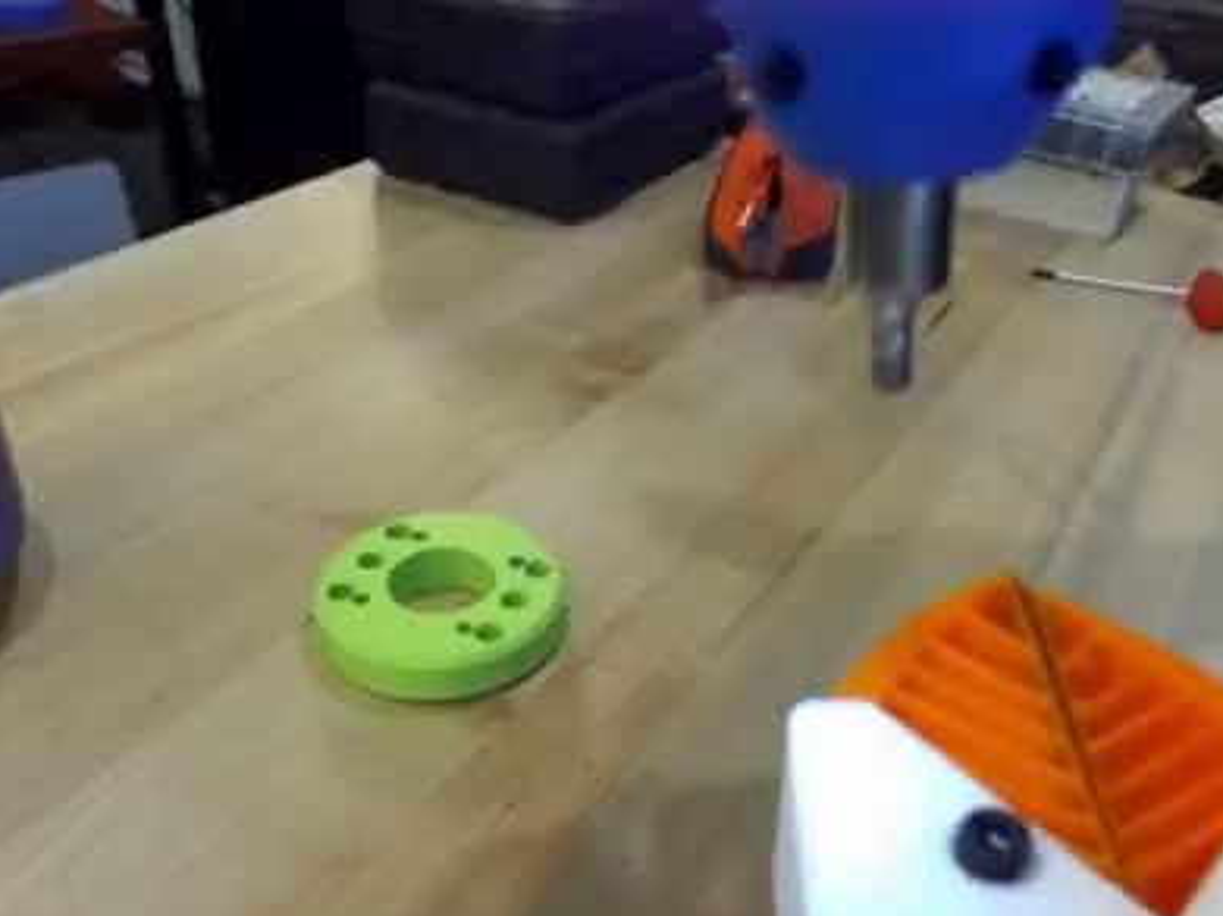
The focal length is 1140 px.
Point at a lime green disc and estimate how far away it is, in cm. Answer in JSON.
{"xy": [443, 585], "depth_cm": 43.4}
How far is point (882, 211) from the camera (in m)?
0.116
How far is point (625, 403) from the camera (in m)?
0.565
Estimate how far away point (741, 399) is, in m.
0.579
